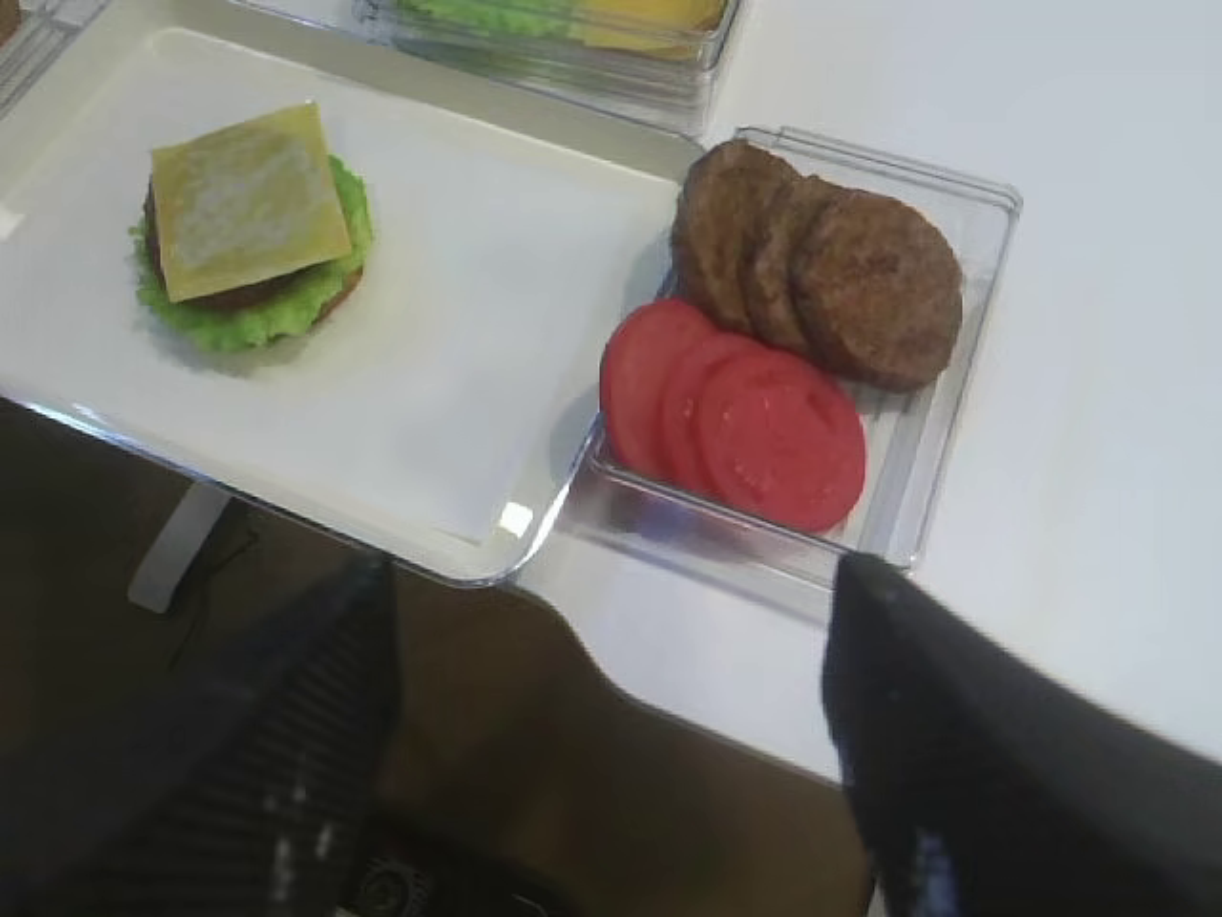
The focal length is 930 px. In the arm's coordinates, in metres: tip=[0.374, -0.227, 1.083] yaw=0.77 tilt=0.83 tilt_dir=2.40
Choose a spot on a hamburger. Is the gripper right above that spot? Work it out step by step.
Hamburger: at (251, 230)
Spot straight below the gripper: (666, 855)
Offset right in the picture ≈ -0.177 m
Offset up in the picture ≈ 0.237 m
Picture right, in the arm's axes = (cos(yaw), sin(yaw)) = (cos(0.77), sin(0.77)) = (0.718, 0.696)
Picture up, in the arm's axes = (-sin(yaw), cos(yaw)) = (-0.696, 0.718)
Move = offset right × picture right + offset up × picture up = -0.177 × (0.718, 0.696) + 0.237 × (-0.696, 0.718) = (-0.292, 0.047) m
Goal = tip + move = (0.374, -0.227) + (-0.292, 0.047) = (0.082, -0.180) m
Distance to move = √((-0.292)² + 0.047²) = 0.296 m
Lined up (within 0.02 m)? 0.296 ≥ 0.02, so no
